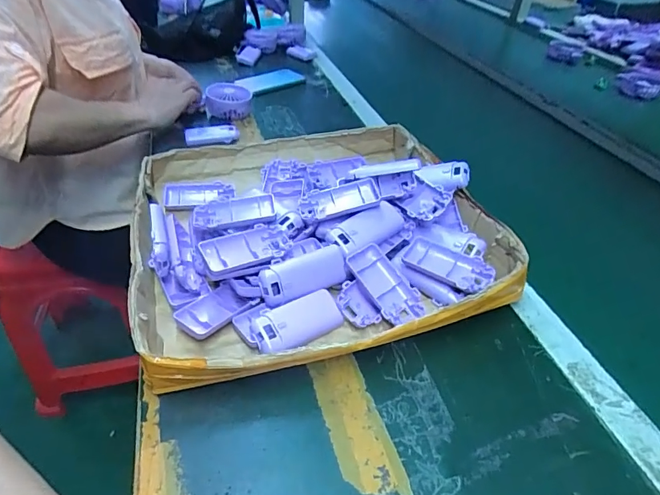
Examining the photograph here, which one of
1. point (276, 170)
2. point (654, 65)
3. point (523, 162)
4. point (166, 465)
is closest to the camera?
point (166, 465)

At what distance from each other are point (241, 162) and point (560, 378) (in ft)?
1.651

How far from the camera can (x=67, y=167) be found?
0.723 metres

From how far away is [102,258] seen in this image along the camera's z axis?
2.727ft

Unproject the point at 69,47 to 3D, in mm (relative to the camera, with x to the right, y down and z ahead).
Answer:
(-404, -310, 646)

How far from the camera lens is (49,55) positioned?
609 mm

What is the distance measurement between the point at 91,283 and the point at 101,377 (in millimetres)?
340

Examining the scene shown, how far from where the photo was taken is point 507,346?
0.451 metres

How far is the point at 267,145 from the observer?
0.669 meters

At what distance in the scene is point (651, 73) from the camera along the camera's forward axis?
1184 millimetres

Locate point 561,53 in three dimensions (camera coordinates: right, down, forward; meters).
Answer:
(0.691, -0.582, 1.319)

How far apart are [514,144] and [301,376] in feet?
5.372

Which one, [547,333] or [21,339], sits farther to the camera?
[21,339]

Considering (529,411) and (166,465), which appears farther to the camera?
(529,411)

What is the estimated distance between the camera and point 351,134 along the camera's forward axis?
690mm

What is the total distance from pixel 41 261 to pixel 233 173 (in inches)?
20.64

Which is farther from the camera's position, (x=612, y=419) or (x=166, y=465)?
(x=612, y=419)

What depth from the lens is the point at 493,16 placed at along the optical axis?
1.800 metres

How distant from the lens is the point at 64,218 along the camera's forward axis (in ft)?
2.531

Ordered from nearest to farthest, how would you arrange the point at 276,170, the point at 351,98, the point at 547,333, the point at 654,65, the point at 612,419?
the point at 612,419 < the point at 547,333 < the point at 276,170 < the point at 351,98 < the point at 654,65

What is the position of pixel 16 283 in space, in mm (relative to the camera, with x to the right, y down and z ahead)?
(-686, 78, 907)

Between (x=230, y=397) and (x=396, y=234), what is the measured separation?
262 millimetres

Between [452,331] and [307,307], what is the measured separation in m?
0.156
